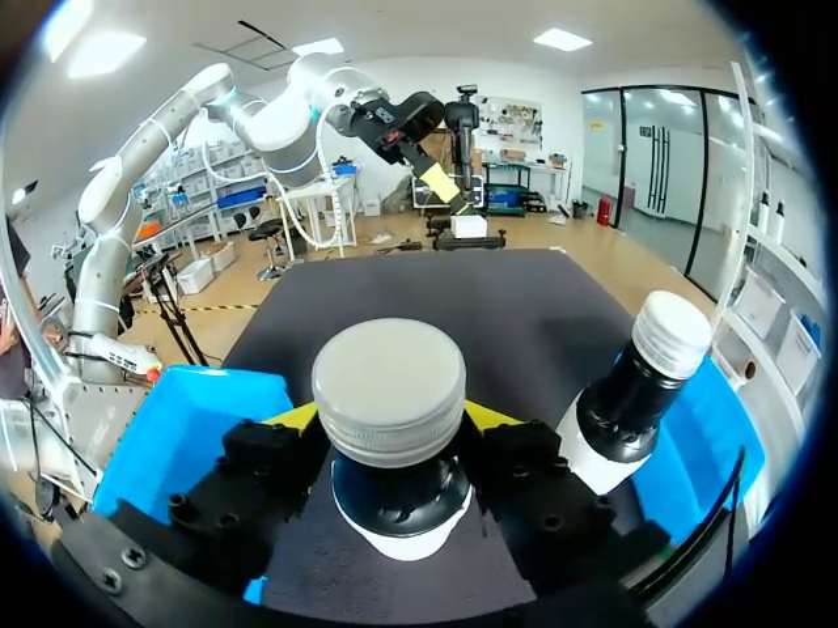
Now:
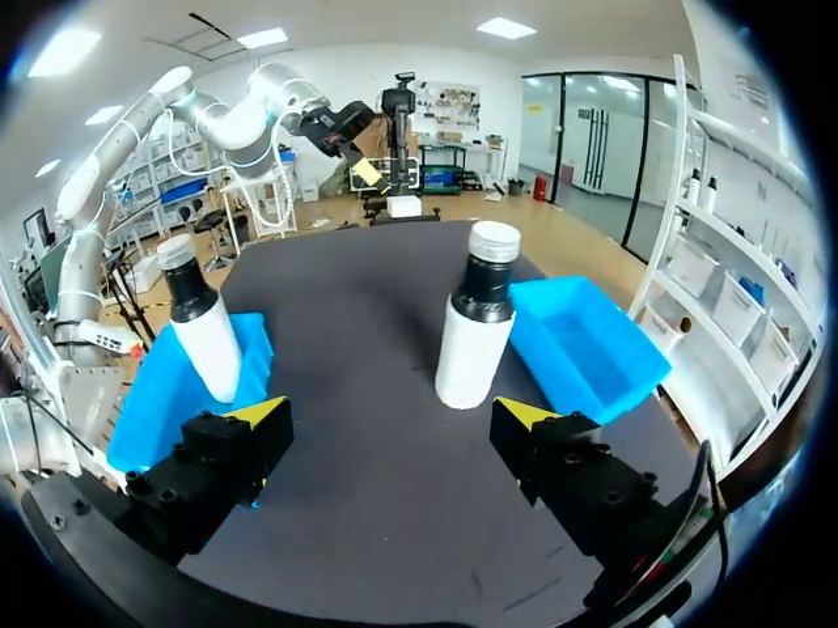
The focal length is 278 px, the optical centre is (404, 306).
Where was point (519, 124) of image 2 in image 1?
[581, 143]
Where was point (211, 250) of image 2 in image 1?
[266, 259]
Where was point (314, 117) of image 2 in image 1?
[368, 110]
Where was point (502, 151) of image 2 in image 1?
[565, 171]
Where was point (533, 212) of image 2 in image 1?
[597, 237]
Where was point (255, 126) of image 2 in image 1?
[297, 123]
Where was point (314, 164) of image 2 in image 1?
[377, 178]
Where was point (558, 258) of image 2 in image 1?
[624, 288]
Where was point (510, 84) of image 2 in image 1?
[570, 100]
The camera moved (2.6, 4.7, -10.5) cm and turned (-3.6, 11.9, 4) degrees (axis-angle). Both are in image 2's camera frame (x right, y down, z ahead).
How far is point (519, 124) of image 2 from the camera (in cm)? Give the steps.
Match in image 1: (581, 143)
Lens distortion: too large to triangulate
Depth ≈ 401.6 cm
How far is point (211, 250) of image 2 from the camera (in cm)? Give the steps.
Match in image 1: (266, 259)
Lens distortion: too large to triangulate
Depth ≈ 247.4 cm
